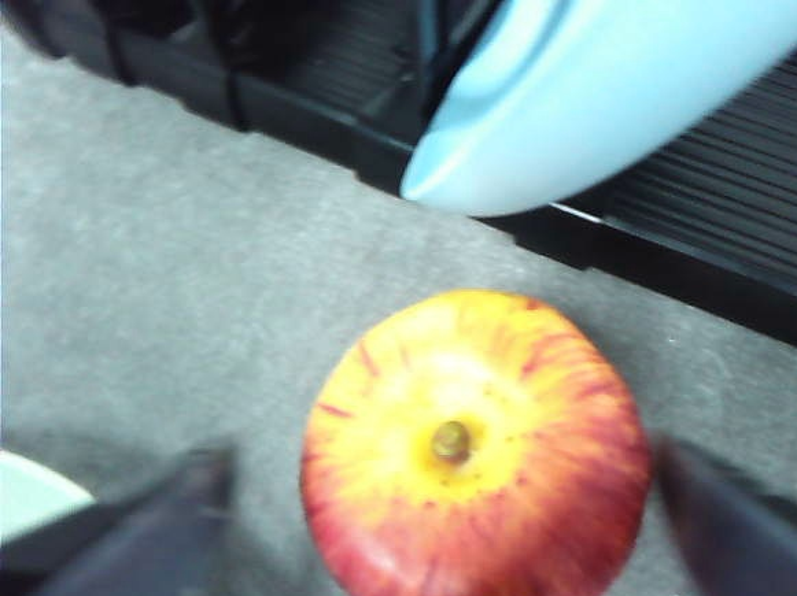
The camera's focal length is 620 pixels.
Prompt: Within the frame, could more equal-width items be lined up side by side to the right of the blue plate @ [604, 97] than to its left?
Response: no

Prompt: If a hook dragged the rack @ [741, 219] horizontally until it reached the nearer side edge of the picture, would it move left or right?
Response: right

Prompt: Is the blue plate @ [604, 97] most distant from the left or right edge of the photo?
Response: left

